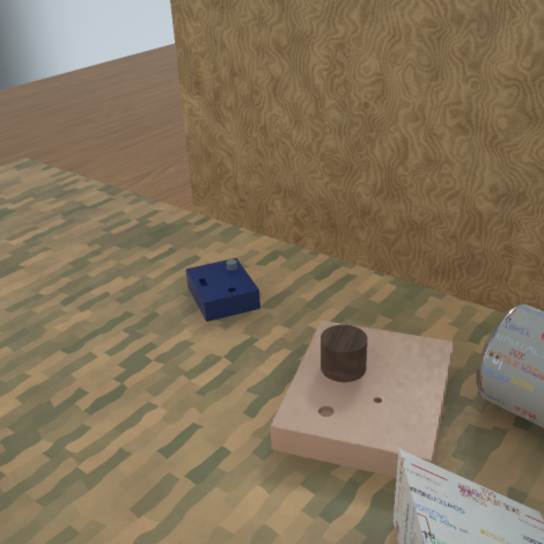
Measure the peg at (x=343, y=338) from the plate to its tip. 3 centimeters.
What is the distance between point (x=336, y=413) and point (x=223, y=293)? 18 centimeters.
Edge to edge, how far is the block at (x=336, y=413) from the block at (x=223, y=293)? 7 centimeters.
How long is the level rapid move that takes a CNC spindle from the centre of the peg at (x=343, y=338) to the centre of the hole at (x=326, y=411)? 5 centimeters.
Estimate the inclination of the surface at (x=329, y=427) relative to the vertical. 90 deg.
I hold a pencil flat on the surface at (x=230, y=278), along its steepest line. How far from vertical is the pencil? 90 deg.
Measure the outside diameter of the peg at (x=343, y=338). 3 centimeters.
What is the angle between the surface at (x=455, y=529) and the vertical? 56 deg.
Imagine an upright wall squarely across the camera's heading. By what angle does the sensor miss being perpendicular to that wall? 60 deg.
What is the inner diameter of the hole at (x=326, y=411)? 1 centimeter.
